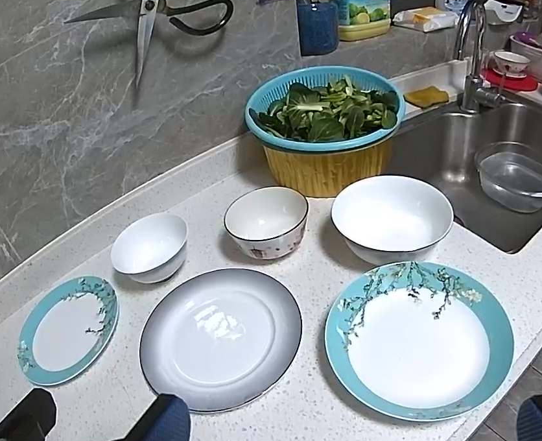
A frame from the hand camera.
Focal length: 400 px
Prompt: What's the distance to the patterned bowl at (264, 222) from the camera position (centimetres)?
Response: 60.9 cm.

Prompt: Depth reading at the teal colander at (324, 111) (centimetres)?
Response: 56.6 cm.

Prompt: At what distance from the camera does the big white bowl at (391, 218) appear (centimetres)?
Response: 58.0 cm.

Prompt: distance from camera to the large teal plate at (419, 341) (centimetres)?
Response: 40.2 cm.

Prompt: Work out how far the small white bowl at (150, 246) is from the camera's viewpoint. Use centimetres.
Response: 59.1 cm.

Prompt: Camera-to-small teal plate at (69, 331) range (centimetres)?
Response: 51.6 cm.

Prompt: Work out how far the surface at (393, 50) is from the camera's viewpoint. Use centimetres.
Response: 86.3 cm.

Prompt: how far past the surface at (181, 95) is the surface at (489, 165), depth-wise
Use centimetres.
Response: 33.4 cm.

